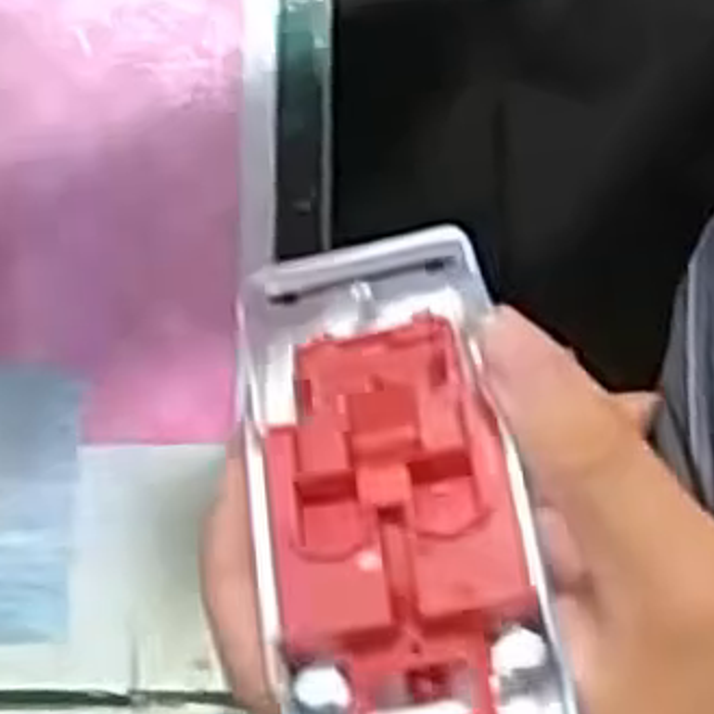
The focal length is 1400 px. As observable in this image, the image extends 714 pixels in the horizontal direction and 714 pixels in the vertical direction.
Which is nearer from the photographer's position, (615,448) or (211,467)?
(615,448)

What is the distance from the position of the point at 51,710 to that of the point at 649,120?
0.946 ft

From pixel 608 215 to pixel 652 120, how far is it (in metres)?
0.038

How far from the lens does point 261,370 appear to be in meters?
0.312

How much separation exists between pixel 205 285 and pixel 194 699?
10.7cm

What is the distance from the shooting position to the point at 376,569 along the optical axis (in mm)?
267

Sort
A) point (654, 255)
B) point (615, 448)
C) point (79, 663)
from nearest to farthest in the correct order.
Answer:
point (615, 448)
point (79, 663)
point (654, 255)

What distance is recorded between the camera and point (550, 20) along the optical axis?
0.542 metres

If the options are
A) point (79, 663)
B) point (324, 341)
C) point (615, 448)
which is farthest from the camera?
point (79, 663)

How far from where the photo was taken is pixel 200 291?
14.77 inches

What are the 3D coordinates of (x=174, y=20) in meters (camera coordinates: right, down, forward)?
(-0.051, -0.093, 0.381)

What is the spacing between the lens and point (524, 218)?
49.8cm

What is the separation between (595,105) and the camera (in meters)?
0.507

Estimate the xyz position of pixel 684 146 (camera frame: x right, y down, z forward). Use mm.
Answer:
(113, -73, 486)

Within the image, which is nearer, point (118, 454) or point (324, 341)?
point (324, 341)

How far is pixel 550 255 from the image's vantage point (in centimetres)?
49.3

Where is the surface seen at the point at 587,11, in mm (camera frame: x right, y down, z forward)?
(88, -133, 534)

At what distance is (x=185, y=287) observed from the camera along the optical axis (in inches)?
14.74

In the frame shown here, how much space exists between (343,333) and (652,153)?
8.47 inches

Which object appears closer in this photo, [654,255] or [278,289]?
[278,289]

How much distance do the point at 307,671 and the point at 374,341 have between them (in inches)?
2.90

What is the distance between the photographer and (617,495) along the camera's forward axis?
10.27 inches

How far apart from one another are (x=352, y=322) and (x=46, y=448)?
0.095m
